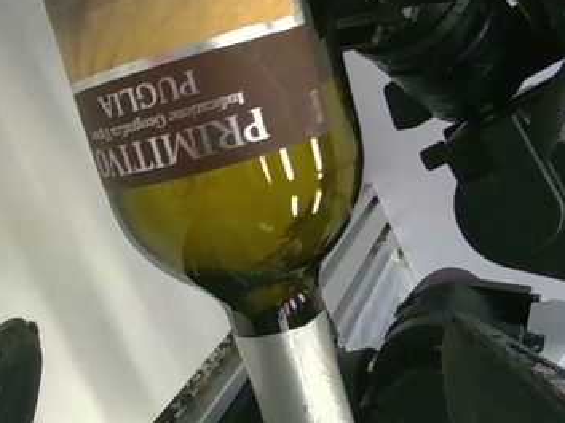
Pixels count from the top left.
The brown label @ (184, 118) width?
about 2.6 centimetres
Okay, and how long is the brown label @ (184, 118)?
about 6.0 centimetres
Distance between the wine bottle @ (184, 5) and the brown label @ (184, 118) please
about 2.5 centimetres
